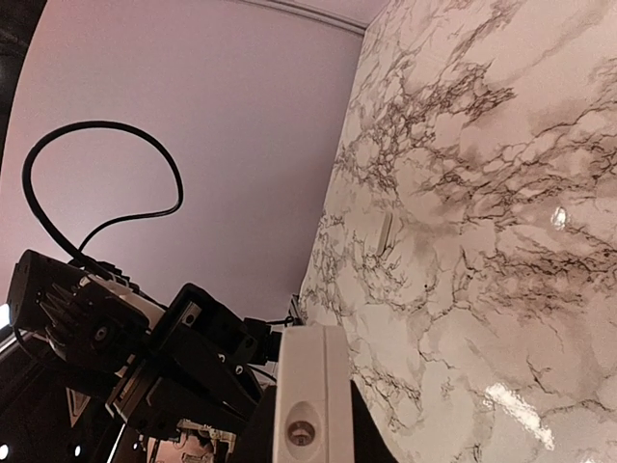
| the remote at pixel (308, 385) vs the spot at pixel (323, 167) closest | remote at pixel (308, 385) |
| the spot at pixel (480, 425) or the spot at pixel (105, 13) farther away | spot at pixel (105, 13) |
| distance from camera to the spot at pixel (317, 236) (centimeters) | 75.1 |
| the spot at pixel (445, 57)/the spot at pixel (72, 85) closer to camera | spot at pixel (445, 57) |
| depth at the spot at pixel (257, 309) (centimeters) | 83.9 |
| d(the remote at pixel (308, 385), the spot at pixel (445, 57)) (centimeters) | 38.7 |
